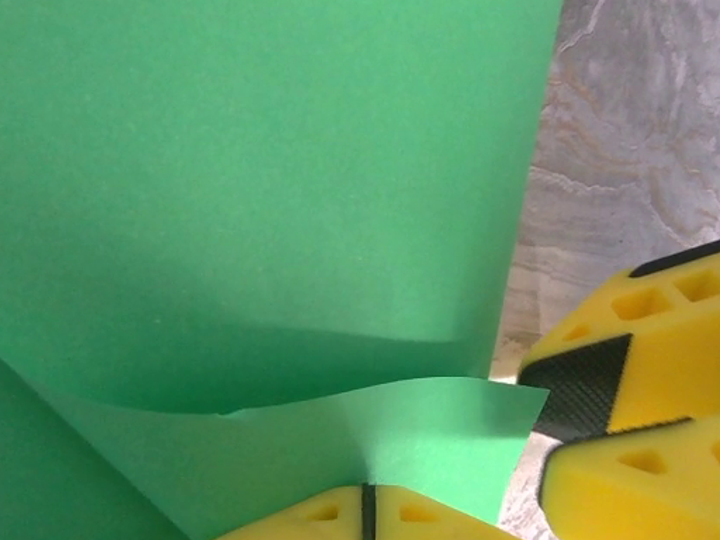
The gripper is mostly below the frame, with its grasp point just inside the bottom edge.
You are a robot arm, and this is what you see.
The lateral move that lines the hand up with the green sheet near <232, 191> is 0.02 meters to the left.
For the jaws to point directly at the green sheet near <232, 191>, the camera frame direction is up.
